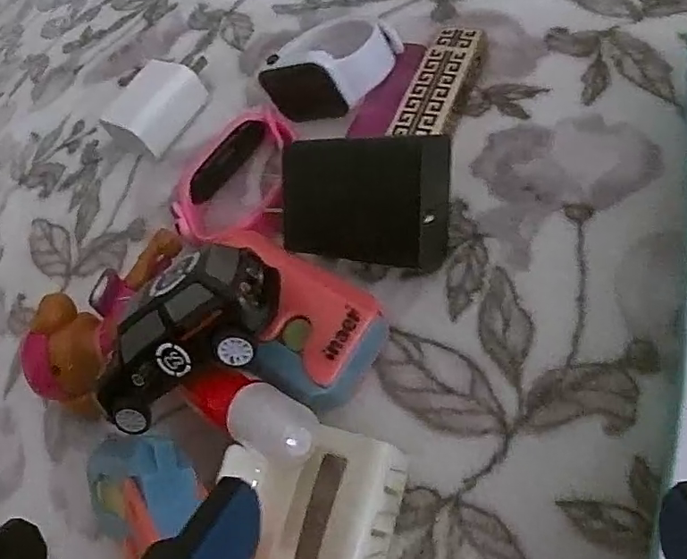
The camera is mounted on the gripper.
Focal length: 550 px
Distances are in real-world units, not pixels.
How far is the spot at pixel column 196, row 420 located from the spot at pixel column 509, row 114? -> 17.1 centimeters
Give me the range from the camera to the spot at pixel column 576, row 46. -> 21.5 centimeters
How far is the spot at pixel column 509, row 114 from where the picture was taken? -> 21.0 centimeters
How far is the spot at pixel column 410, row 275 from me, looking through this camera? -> 19.3 centimeters
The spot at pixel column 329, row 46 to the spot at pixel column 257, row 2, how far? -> 9.7 centimeters
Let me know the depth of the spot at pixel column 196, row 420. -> 19.7 centimeters
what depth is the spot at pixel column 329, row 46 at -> 24.2 centimeters
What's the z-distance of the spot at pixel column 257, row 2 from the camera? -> 30.3 centimeters
